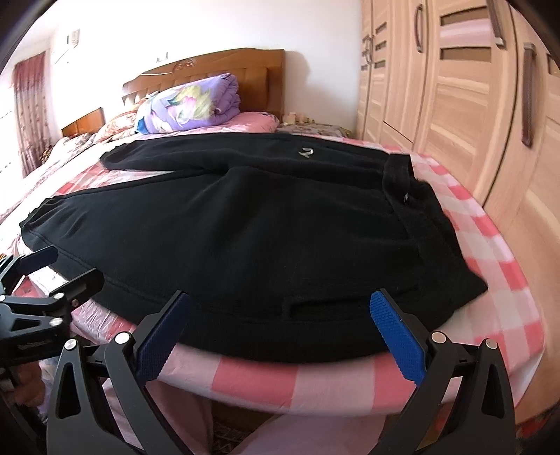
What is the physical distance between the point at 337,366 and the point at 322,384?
0.054ft

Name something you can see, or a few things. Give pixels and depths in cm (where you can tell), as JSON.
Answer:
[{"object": "wooden headboard", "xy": [210, 67], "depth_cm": 134.8}, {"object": "waistband", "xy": [399, 175]}, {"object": "folded purple quilt", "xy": [190, 105], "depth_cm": 106.5}, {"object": "light wooden wardrobe", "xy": [454, 87]}]

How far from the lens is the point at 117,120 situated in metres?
1.223

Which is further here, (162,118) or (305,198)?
(162,118)

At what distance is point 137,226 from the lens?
236 millimetres

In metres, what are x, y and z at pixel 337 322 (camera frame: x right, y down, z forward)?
(0.042, 0.067, 0.151)

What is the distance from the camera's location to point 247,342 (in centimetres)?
14.1

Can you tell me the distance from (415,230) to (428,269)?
5.6 centimetres

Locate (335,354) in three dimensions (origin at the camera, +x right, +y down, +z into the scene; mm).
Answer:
(38, 86, 134)

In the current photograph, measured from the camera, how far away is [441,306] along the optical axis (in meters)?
0.152

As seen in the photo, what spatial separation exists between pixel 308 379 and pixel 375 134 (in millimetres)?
1252

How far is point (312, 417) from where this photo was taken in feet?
0.347

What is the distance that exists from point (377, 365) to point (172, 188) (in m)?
0.346

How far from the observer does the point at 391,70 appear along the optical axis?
69.9 cm

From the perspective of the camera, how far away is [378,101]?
0.939m

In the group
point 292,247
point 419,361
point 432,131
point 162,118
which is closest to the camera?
point 419,361

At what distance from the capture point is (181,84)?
1439mm

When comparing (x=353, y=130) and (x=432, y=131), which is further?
(x=353, y=130)
